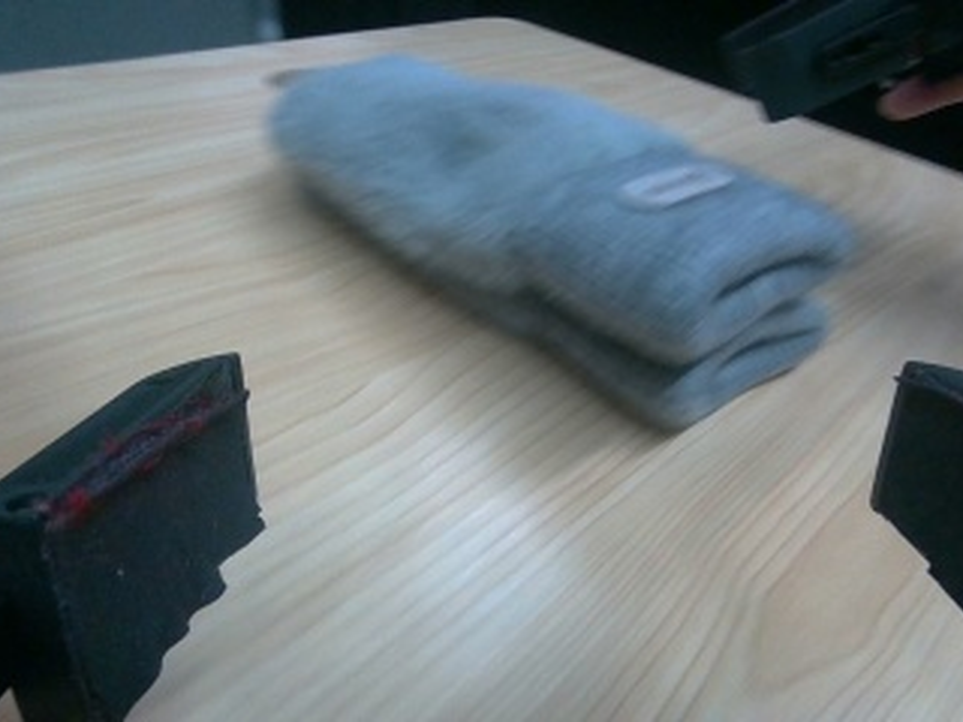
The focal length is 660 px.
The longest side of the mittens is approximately 22 cm.
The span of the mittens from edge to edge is 9 cm.
